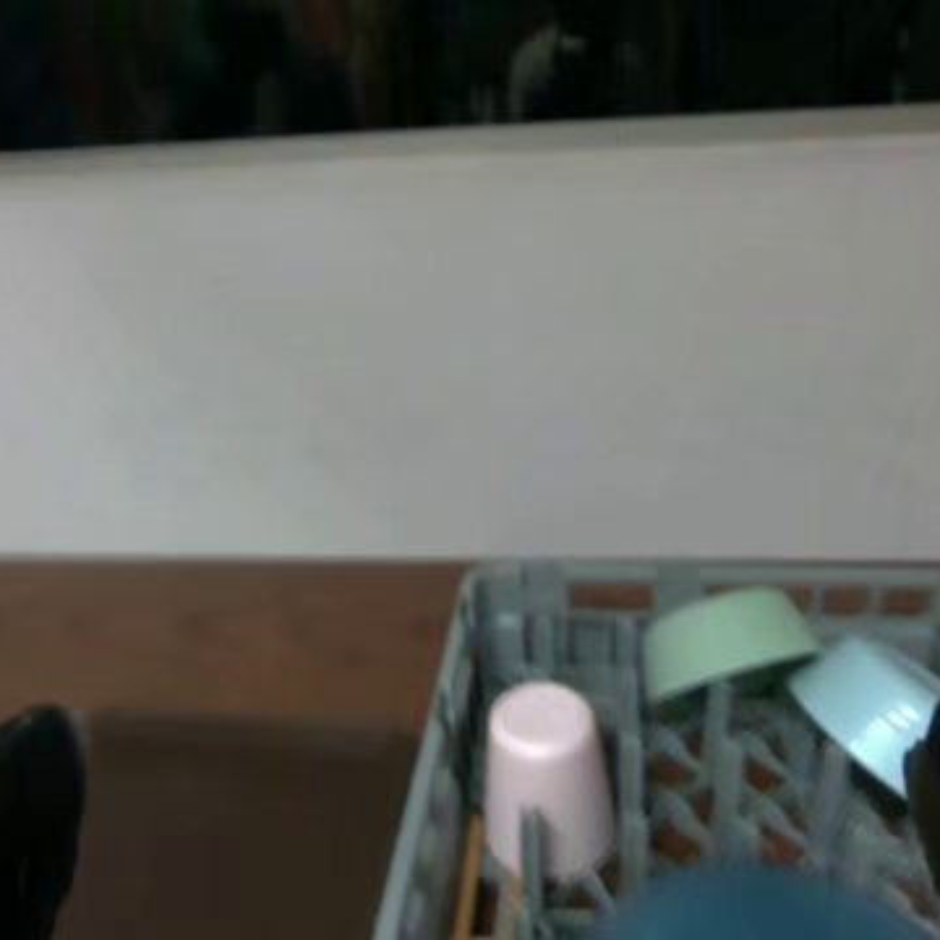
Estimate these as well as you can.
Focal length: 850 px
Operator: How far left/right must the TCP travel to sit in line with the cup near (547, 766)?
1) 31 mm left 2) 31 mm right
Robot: 2
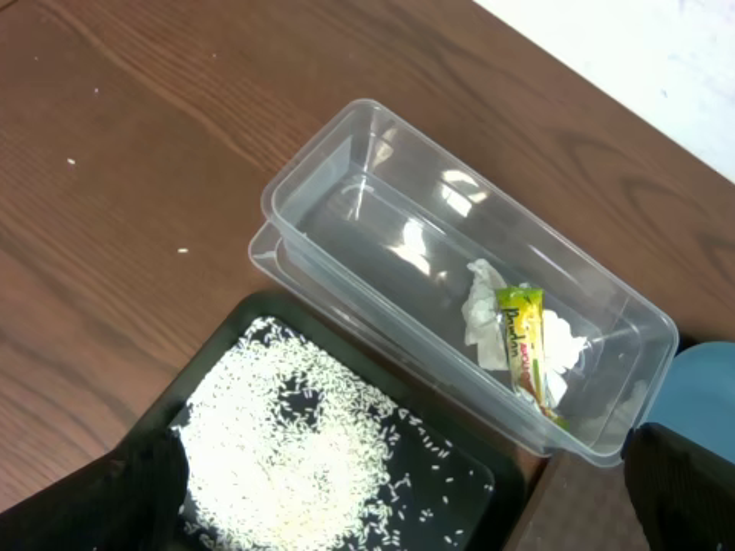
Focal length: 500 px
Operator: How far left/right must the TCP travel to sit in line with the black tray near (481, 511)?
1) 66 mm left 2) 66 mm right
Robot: 2
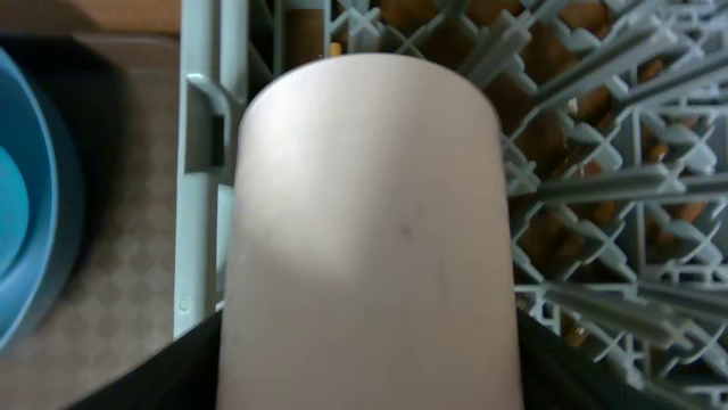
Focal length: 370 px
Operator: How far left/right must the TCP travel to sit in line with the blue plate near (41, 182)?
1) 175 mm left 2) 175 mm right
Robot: 1
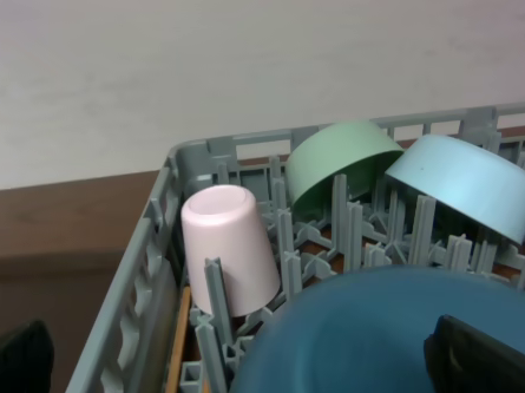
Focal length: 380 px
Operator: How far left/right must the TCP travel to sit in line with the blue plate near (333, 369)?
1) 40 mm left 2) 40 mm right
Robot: 2
